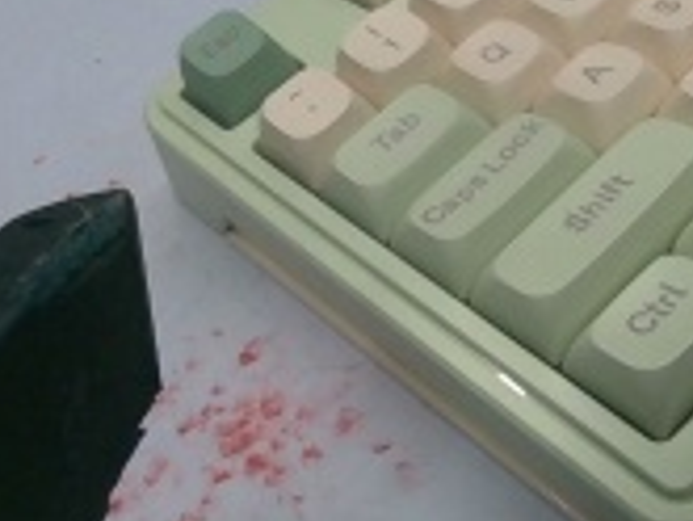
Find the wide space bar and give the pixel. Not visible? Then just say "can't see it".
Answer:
can't see it
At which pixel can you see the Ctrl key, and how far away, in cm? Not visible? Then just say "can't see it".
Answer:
column 657, row 317, 11.5 cm
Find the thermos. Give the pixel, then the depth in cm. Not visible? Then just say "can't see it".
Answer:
can't see it
